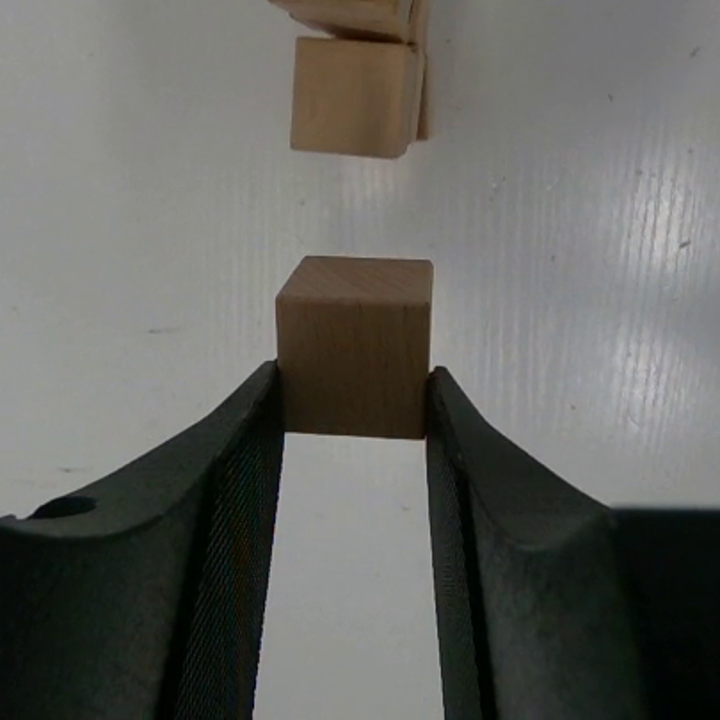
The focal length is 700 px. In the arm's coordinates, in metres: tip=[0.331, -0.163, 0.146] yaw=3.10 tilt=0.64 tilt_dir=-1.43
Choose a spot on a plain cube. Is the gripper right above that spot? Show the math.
Plain cube: at (354, 349)
Where the gripper would land: (355, 380)
Gap right in the picture ≈ 0.002 m
Gap up in the picture ≈ 0.010 m
Picture right, in the arm's axes = (cos(yaw), sin(yaw)) = (cos(3.10), sin(3.10)) = (-0.999, 0.042)
Picture up, in the arm's axes = (-sin(yaw), cos(yaw)) = (-0.042, -0.999)
Move = gap right × picture right + gap up × picture up = 0.002 × (-0.999, 0.042) + 0.010 × (-0.042, -0.999) = (-0.002, -0.010) m
New position = tip + move = (0.331, -0.163) + (-0.002, -0.010) = (0.329, -0.173) m
Length of the move = √((-0.002)² + (-0.010)²) = 0.010 m
Lined up (within 0.02 m)? 0.010 < 0.02, so yes
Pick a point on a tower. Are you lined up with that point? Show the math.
Tower: at (347, 18)
Where the gripper would land: (355, 380)
Gap right in the picture ≈ -0.007 m
Gap up in the picture ≈ 0.077 m
Picture right, in the arm's axes = (cos(yaw), sin(yaw)) = (cos(3.10), sin(3.10)) = (-0.999, 0.042)
Picture up, in the arm's axes = (-sin(yaw), cos(yaw)) = (-0.042, -0.999)
Move = gap right × picture right + gap up × picture up = -0.007 × (-0.999, 0.042) + 0.077 × (-0.042, -0.999) = (0.004, -0.077) m
New position = tip + move = (0.331, -0.163) + (0.004, -0.077) = (0.335, -0.240) m
Length of the move = √(0.004² + (-0.077)²) = 0.077 m
Lined up (within 0.02 m)? 0.077 ≥ 0.02, so no
